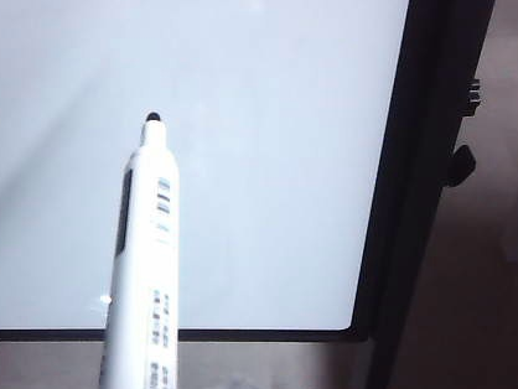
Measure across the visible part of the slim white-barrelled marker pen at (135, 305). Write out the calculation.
Actual size ≈ 1.4 cm
Edges: (110, 302), (177, 312)
Size in pixels = sqrt((177 - 110)^2 + (312 - 302)^2) = 68 px
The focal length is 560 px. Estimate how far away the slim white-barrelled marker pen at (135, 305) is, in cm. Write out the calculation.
Depth = focal length * actual size / size in pixels = 560 * 1.4 / 68 = 11.5 cm
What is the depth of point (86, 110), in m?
0.350
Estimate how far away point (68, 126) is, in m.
0.358
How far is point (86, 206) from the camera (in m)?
0.404
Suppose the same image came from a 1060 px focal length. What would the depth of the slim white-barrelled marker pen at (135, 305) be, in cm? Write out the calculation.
Depth = focal length * actual size / size in pixels = 1060 * 1.4 / 68 = 21.8 cm
